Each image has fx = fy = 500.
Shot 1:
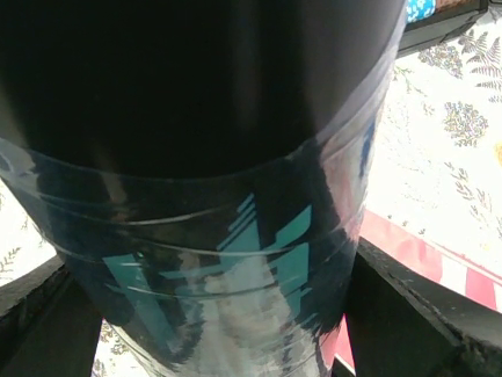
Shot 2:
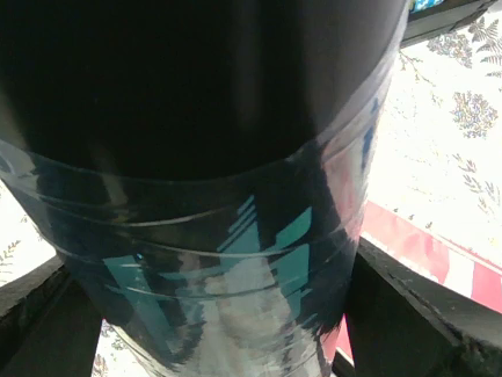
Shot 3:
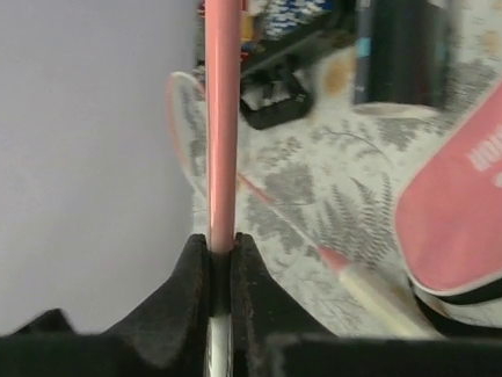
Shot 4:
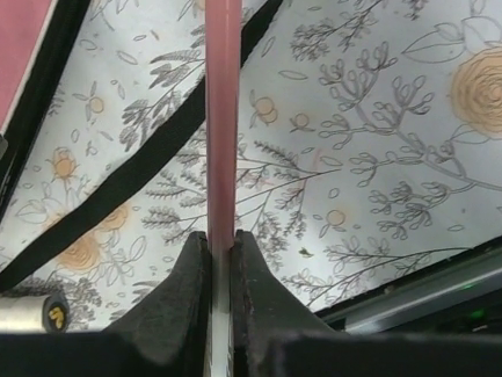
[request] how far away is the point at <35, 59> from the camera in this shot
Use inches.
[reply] approx. 10.6 inches
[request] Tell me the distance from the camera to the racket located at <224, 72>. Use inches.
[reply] approx. 3.8 inches
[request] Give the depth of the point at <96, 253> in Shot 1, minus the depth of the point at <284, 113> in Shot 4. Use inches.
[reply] -7.1 inches
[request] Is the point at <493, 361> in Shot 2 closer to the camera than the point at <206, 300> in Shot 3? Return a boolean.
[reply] true
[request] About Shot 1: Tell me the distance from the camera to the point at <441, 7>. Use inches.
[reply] approx. 20.7 inches
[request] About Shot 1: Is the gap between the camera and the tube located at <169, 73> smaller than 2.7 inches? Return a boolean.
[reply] true
